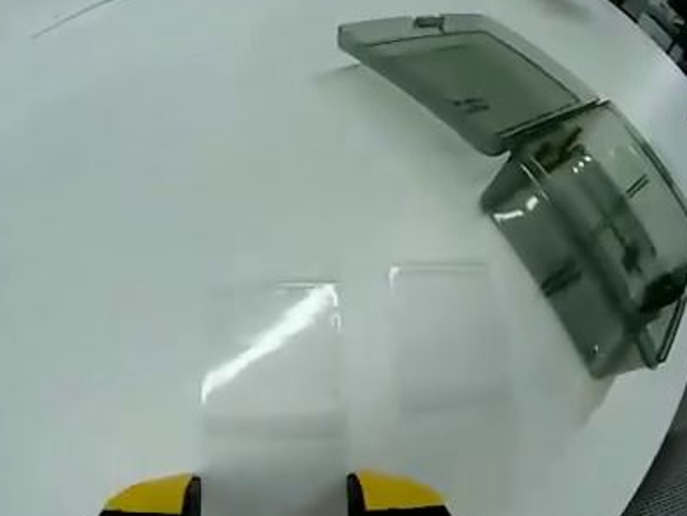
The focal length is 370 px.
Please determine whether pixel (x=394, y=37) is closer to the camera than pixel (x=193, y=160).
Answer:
No
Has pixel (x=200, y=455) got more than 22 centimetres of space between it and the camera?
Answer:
No
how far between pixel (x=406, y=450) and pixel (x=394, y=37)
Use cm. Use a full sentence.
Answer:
Measured in 3D, the distance from pixel (x=406, y=450) to pixel (x=394, y=37) is 22.8 centimetres.
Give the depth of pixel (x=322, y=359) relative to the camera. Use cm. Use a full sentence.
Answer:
The distance between the camera and pixel (x=322, y=359) comes out to 13.4 centimetres.
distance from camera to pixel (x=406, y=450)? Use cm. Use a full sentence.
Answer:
The camera is separated from pixel (x=406, y=450) by 12.4 centimetres.
